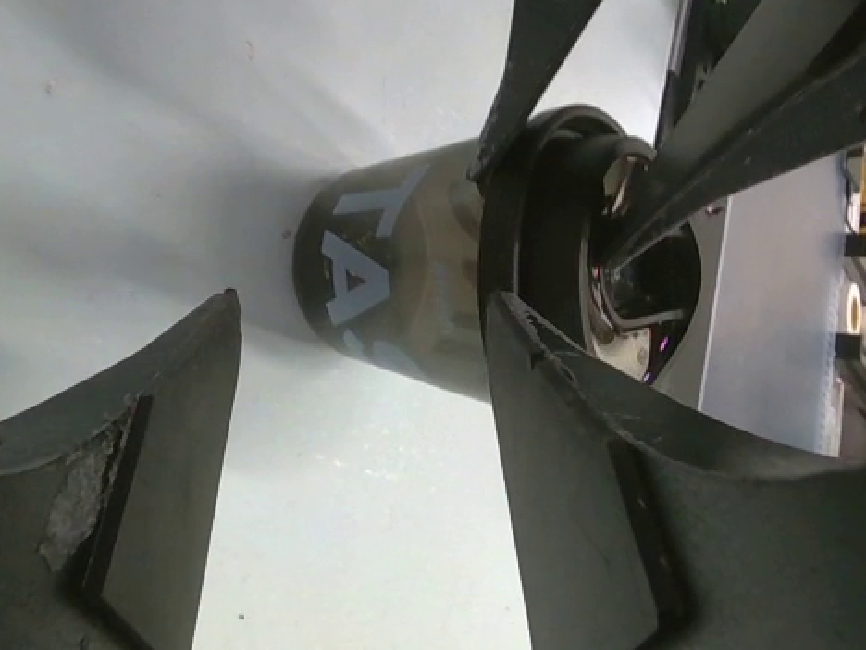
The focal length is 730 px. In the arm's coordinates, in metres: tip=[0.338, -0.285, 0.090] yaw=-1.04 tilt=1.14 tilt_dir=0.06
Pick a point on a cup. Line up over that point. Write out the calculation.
Cup: at (380, 269)
Where the gripper would land: (166, 305)
Gap right in the image ≈ 0.043 m
Gap up in the image ≈ 0.010 m
Image right, in the arm's axes = (cos(yaw), sin(yaw)) = (cos(-1.04), sin(-1.04)) = (0.506, -0.862)
Image up, in the arm's axes = (-sin(yaw), cos(yaw)) = (0.862, 0.506)
Move = gap right · image right + gap up · image up = 0.043 · (0.506, -0.862) + 0.010 · (0.862, 0.506) = (0.030, -0.032) m
Goal = tip + move = (0.338, -0.285) + (0.030, -0.032) = (0.368, -0.317) m
Length of the move = √(0.030² + (-0.032)²) = 0.044 m
Lined up already (within 0.02 m)? 0.044 ≥ 0.02, so no
